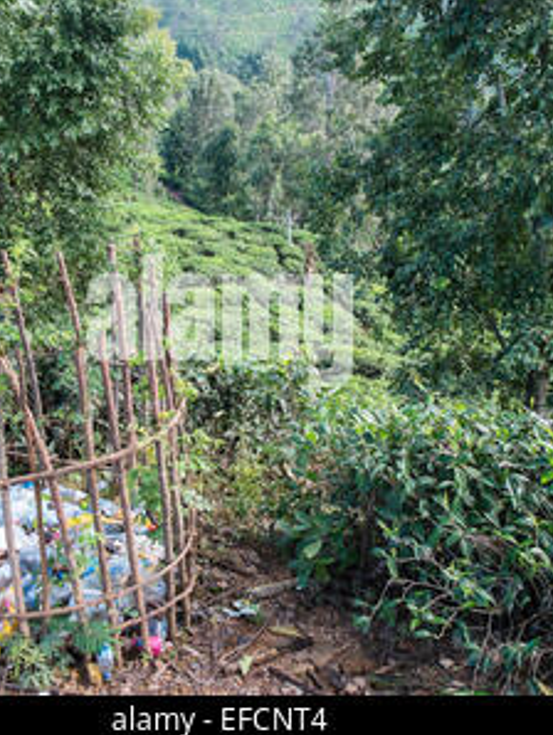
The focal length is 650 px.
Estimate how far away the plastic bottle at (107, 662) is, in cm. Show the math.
Edges: (104, 643), (107, 681)
Actual size ~ 14.3 cm
Size in the image = sqrt((107 - 104)**2 + (681 - 643)**2) = 38 px
Depth = focal length * actual size / size in the image = 650 * 14.3 / 38 = 244.6 cm
